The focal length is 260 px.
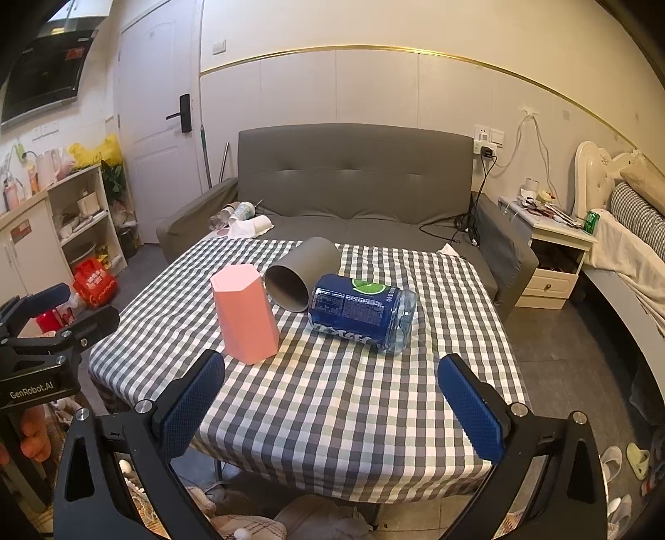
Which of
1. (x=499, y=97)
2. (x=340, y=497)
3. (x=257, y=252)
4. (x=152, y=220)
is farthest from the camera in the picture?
(x=152, y=220)

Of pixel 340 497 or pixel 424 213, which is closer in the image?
pixel 340 497

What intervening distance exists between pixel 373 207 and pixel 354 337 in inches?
38.11

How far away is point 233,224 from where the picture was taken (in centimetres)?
104.3

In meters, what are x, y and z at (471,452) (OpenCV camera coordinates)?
(0.127, 0.159, 0.168)

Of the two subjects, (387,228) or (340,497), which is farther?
(387,228)

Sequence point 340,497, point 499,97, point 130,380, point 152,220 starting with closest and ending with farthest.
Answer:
point 340,497 < point 130,380 < point 499,97 < point 152,220

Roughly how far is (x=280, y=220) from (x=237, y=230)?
227 mm

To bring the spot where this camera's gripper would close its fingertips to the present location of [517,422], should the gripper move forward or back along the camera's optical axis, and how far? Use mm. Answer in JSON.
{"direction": "back", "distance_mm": 75}

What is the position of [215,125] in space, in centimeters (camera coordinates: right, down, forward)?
(-66.8, -87.9, 116.2)

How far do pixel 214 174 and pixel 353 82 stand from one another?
0.944 meters

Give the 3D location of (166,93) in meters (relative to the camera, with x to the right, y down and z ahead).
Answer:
(-1.064, -1.183, 1.044)

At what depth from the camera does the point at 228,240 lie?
0.528m

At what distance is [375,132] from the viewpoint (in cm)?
101.1

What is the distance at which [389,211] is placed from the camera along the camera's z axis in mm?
1136

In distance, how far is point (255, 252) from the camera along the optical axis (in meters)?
0.481

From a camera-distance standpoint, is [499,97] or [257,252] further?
[499,97]

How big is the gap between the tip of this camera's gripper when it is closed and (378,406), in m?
0.135

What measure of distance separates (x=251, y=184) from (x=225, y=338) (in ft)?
3.728

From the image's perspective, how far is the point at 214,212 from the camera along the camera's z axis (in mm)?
1103

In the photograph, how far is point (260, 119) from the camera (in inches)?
44.23

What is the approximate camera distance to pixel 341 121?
1.080 metres

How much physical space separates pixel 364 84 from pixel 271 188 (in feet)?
2.303

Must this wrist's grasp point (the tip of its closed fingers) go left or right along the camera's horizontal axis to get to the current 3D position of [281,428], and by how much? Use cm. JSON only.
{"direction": "left", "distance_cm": 4.8}

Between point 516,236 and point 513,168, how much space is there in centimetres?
60.0

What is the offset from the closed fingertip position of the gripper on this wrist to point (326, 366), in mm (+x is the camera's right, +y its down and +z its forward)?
(-8, 57, 135)

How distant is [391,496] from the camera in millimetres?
177
